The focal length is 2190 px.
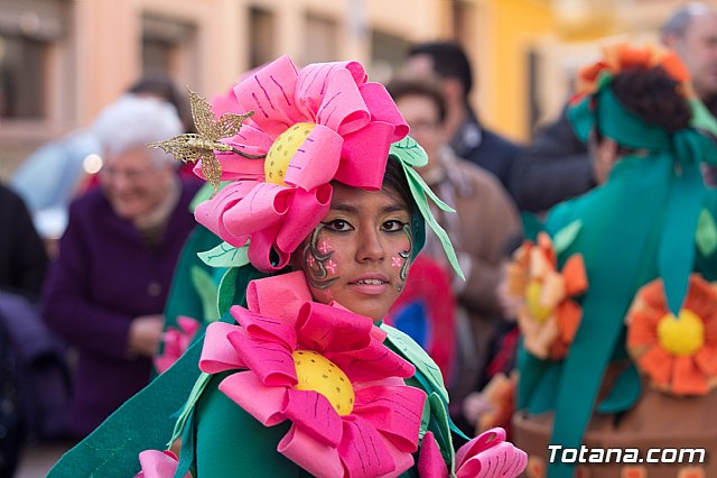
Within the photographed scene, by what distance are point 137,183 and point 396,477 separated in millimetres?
4681

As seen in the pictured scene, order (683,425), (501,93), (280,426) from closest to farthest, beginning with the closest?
(280,426) < (683,425) < (501,93)

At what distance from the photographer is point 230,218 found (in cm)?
420

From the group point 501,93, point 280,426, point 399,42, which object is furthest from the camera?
point 501,93

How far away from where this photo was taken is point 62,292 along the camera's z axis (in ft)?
29.4

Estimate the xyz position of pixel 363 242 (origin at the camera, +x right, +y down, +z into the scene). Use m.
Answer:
(0.01, 0.01, 4.30)

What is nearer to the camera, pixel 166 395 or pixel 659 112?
pixel 166 395

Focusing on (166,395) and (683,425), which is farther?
(683,425)

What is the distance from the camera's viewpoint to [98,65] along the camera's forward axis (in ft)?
74.5

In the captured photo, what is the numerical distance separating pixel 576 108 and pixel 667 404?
4.31 feet

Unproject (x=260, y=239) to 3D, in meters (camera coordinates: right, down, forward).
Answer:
(-0.19, 0.00, 4.28)

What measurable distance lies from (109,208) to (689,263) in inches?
122

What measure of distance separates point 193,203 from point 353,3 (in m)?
22.5

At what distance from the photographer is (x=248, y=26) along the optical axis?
2683cm

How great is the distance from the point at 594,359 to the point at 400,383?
259 cm

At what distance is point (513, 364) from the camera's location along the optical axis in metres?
8.62

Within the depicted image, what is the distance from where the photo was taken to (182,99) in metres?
10.3

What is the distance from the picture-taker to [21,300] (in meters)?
10.7

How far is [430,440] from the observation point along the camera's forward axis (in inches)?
170

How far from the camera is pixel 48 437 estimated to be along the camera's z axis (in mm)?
10656

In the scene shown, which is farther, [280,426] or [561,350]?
[561,350]

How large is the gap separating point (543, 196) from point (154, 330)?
1732 mm

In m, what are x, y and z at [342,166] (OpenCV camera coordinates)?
(-0.03, -0.14, 4.26)
